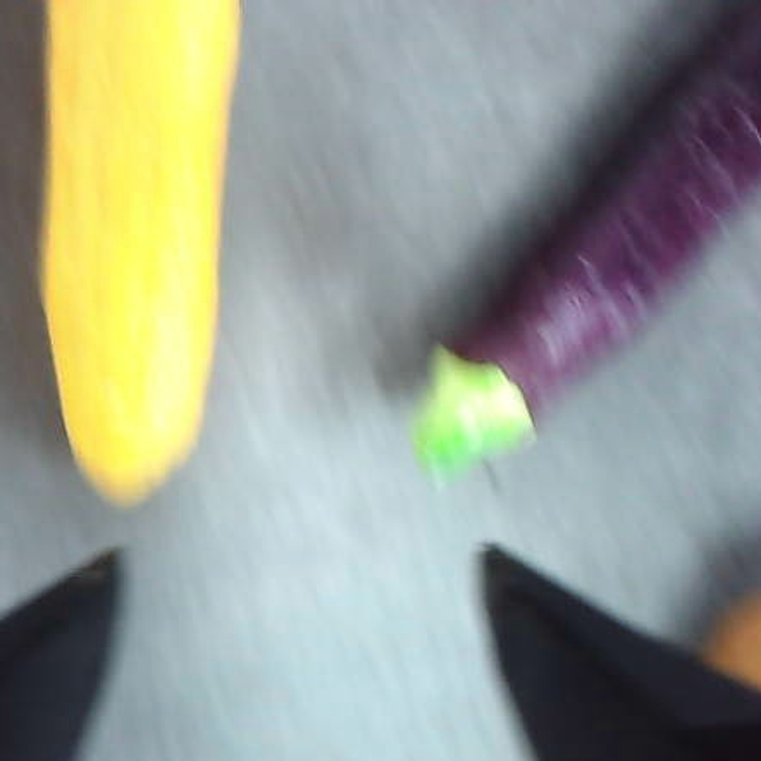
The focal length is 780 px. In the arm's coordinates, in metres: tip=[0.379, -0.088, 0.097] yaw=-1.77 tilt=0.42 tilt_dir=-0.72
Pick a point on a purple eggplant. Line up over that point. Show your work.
Purple eggplant: at (742, 104)
Going straight down, the gripper lands at: (236, 512)
Offset right in the image ≈ 0.129 m
Offset up in the image ≈ 0.108 m
Image right, in the arm's axes = (cos(yaw), sin(yaw)) = (cos(-1.77), sin(-1.77)) = (-0.198, -0.980)
Image up, in the arm's axes = (-sin(yaw), cos(yaw)) = (0.980, -0.198)
Move = offset right × image right + offset up × image up = 0.129 × (-0.198, -0.980) + 0.108 × (0.980, -0.198) = (0.080, -0.148) m
New position = tip + move = (0.379, -0.088) + (0.080, -0.148) = (0.459, -0.236) m
Distance to move = √(0.080² + (-0.148)²) = 0.168 m
Lined up before the move (within 0.02 m)? 0.168 ≥ 0.02, so no
